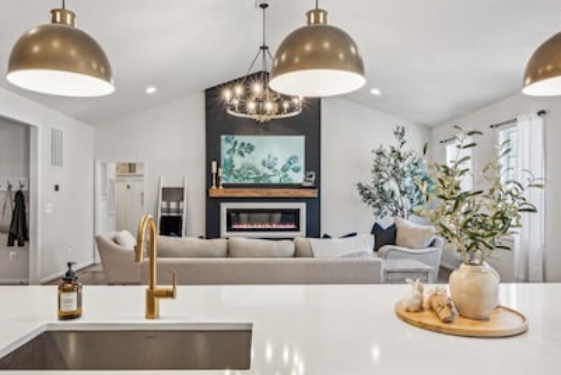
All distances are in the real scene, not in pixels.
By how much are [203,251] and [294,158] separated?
4.44 metres

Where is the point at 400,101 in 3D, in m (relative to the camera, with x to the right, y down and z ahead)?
(2.03, -1.46, 7.44)

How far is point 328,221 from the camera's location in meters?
8.19

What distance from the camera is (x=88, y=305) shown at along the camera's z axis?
1.56 metres

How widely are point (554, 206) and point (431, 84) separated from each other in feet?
7.53

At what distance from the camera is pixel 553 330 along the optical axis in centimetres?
129

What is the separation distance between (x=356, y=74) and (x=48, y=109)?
19.3 feet

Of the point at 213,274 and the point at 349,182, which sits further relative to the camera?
the point at 349,182

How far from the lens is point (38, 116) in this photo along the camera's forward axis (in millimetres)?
5718

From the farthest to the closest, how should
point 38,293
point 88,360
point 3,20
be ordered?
point 3,20 > point 38,293 > point 88,360

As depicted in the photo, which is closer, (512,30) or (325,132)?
(512,30)

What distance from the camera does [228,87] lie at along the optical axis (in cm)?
793

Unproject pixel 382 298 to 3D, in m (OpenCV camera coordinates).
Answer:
(0.40, 0.44, 1.69)

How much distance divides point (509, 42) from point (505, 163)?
79.9 inches

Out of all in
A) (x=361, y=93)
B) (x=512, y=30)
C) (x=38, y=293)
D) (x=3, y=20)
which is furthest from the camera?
(x=361, y=93)

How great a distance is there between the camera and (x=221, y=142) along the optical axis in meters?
7.95

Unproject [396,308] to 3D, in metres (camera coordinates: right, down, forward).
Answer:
(0.39, 0.41, 1.48)

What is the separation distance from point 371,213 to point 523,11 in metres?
4.80

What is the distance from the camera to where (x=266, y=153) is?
7.97m

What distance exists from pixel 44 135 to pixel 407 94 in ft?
17.9

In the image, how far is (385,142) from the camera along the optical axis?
837 cm

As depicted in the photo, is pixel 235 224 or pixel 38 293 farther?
pixel 235 224

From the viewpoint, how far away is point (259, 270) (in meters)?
3.71
